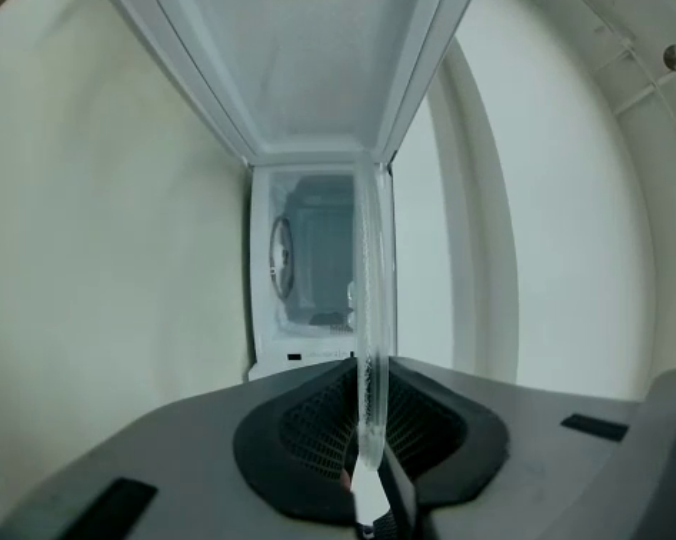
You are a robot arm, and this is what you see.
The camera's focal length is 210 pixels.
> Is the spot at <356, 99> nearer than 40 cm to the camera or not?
yes
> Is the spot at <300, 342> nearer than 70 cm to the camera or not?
yes
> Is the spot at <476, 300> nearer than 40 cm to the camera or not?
no
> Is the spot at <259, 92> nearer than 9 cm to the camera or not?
no
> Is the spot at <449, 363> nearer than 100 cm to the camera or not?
yes
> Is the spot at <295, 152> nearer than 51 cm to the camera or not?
yes
